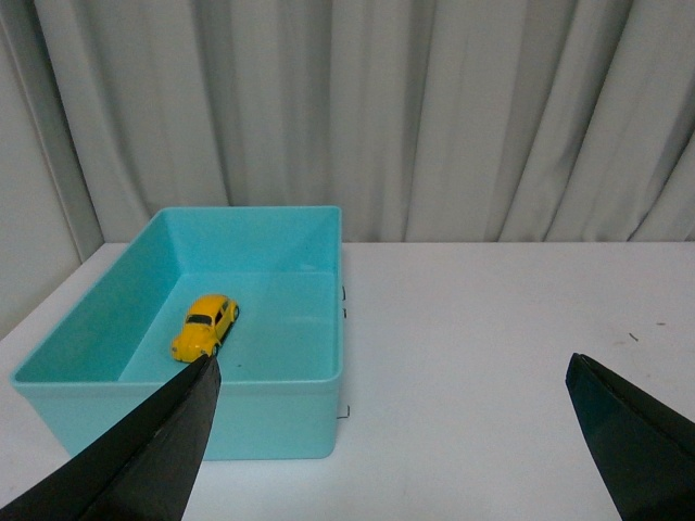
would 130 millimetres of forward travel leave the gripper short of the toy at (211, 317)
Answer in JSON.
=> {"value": true}
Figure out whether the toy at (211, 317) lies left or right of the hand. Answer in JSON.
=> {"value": "left"}
